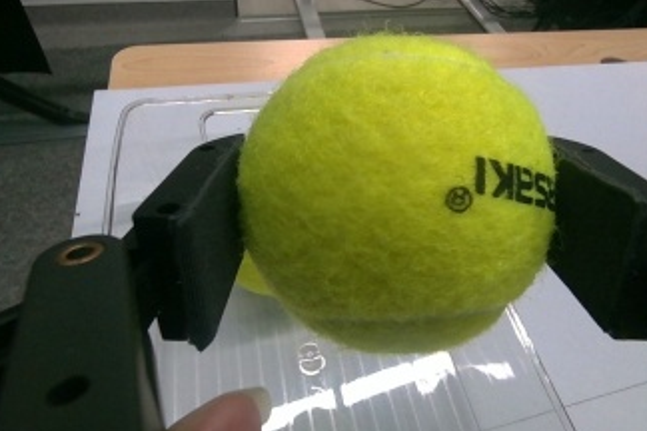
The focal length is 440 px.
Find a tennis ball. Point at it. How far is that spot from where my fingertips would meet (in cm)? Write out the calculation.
Where the fingertips would meet: pixel (382, 185), depth ≈ 10.8 cm
Tennis ball: pixel (396, 178), depth ≈ 7.7 cm
Forward = object depth − fingertip depth = 7.7 − 10.8 = -3.1 cm
Right of the fingertips ≈ 0.1 cm
Down from the fingertips ≈ 0.0 cm
Distance = √(forward² + right² + down²) = √((-3.1)² + 0.1² + 0.0²) = 3.1 cm
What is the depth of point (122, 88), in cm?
38.1
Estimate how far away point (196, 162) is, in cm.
9.2
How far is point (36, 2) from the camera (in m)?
1.51
